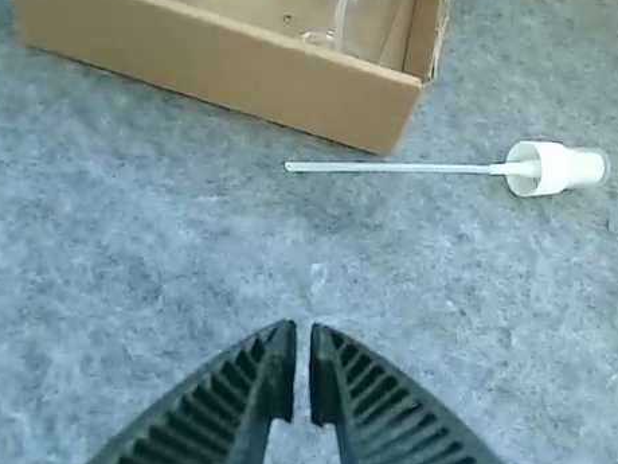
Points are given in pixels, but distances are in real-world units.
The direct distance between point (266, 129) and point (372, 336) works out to 95 millimeters.
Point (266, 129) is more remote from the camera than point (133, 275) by 47 millimeters.
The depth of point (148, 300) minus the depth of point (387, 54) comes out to -91 millimeters.
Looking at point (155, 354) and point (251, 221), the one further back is point (251, 221).
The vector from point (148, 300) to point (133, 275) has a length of 10 millimeters.
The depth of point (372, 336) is 201 millimeters.
